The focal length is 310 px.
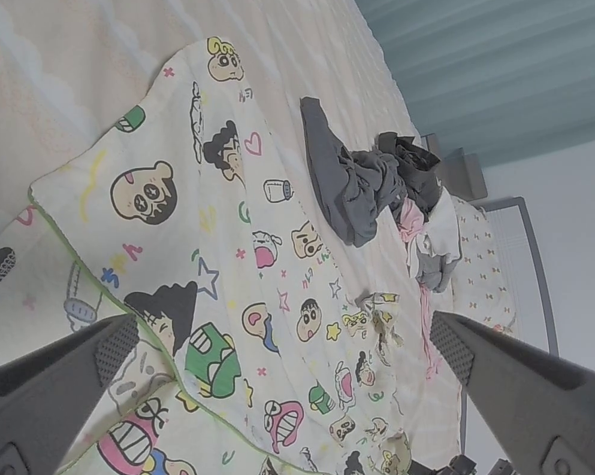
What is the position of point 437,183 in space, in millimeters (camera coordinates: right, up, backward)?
(334, 117, -698)

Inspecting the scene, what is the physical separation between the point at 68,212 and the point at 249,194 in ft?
0.517

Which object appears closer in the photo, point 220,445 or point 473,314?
point 220,445

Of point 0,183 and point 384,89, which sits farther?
point 384,89

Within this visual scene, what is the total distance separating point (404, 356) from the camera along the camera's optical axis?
23.88 inches

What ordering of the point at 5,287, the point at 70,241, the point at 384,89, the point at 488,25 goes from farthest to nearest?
the point at 488,25
the point at 384,89
the point at 70,241
the point at 5,287

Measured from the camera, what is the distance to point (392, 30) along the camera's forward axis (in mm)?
1150

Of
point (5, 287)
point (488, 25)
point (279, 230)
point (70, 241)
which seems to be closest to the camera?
point (5, 287)

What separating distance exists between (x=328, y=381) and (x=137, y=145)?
0.311 meters

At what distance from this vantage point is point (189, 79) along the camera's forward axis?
0.677 ft

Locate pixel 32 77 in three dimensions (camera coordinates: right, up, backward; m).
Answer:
(-0.149, 0.081, -0.122)

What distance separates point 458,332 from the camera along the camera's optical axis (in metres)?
0.089

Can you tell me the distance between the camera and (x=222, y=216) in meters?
0.237

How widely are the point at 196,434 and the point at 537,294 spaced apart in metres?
1.675

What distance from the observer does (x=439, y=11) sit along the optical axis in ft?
3.372

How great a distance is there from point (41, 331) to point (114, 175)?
9.4 centimetres

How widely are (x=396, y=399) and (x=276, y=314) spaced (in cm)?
39.1

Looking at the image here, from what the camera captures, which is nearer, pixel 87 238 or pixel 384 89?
pixel 87 238

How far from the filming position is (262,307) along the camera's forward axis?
263 mm

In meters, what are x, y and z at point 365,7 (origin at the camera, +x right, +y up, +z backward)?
(0.306, 0.959, -1.071)

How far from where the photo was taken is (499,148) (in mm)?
1724

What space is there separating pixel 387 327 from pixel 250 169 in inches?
14.38

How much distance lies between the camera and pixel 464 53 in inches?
46.58
